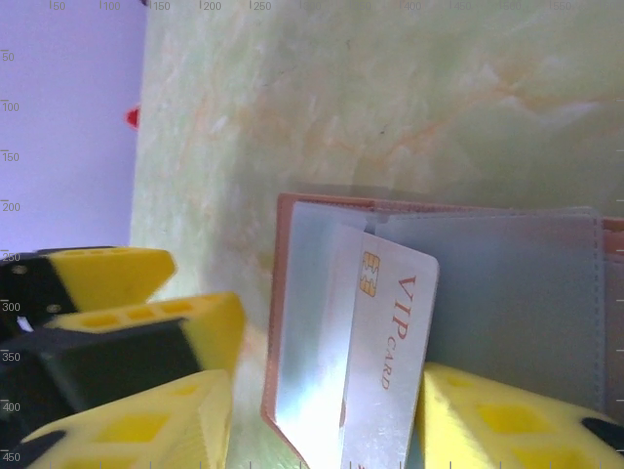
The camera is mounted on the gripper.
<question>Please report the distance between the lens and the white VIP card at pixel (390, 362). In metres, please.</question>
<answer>0.093</answer>
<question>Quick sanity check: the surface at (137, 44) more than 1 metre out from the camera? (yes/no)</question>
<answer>No</answer>
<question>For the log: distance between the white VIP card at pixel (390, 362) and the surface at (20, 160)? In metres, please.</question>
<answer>0.578</answer>
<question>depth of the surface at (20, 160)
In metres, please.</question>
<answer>0.489</answer>
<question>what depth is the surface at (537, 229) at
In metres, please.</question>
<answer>0.083</answer>
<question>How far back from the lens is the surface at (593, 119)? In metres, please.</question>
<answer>0.078</answer>
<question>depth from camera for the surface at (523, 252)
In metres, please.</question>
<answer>0.083</answer>
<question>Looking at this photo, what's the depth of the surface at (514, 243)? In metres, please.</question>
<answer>0.085</answer>
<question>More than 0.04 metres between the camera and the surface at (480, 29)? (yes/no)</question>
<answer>Yes</answer>
